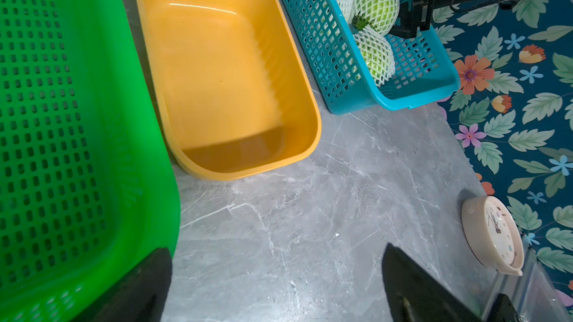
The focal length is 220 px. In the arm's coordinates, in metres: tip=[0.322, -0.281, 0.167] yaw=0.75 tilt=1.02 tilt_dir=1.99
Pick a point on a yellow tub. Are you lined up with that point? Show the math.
Yellow tub: pixel (240, 114)
Where the gripper would land if lowered vertically: (209, 256)
Error right in the picture ≈ 0.015 m
Error up in the picture ≈ 0.148 m
Picture right, in the arm's axes = (cos(yaw), sin(yaw)) = (cos(0.75), sin(0.75)) = (0.732, 0.682)
Picture up, in the arm's axes = (-sin(yaw), cos(yaw)) = (-0.682, 0.732)
Move = error right · picture right + error up · picture up = 0.015 · (0.732, 0.682) + 0.148 · (-0.682, 0.732) = (-0.090, 0.119) m
Target = tip + move = (0.322, -0.281) + (-0.090, 0.119) = (0.232, -0.162) m
Distance to move = √((-0.090)² + 0.119²) = 0.149 m
Lined up (within 0.02 m)? 0.149 ≥ 0.02, so no
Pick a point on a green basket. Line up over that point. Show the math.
Green basket: pixel (77, 197)
Where the gripper would land if lowered vertically: (209, 256)
Error right in the picture ≈ -0.113 m
Error up in the picture ≈ 0.041 m
Picture right, in the arm's axes = (cos(yaw), sin(yaw)) = (cos(0.75), sin(0.75)) = (0.732, 0.682)
Picture up, in the arm's axes = (-sin(yaw), cos(yaw)) = (-0.682, 0.732)
Move = error right · picture right + error up · picture up = -0.113 · (0.732, 0.682) + 0.041 · (-0.682, 0.732) = (-0.111, -0.047) m
Target = tip + move = (0.322, -0.281) + (-0.111, -0.047) = (0.211, -0.328) m
Distance to move = √((-0.111)² + (-0.047)²) = 0.121 m
Already lined up (within 0.02 m)? 0.121 ≥ 0.02, so no
